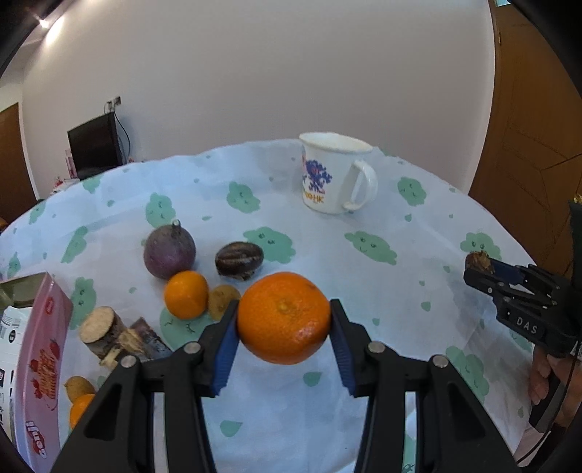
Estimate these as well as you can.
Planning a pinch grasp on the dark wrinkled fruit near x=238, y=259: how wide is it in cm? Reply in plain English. The real width of the dark wrinkled fruit near x=238, y=259 is roughly 4.0 cm.
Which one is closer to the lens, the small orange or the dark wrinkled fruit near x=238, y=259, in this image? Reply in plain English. Weighing the small orange against the dark wrinkled fruit near x=238, y=259 for camera distance, the nearer is the small orange.
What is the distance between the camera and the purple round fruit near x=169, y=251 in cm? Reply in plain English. The purple round fruit near x=169, y=251 appears at a camera distance of 16.6 cm.
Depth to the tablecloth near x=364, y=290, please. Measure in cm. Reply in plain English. The tablecloth has a depth from the camera of 19.1 cm.
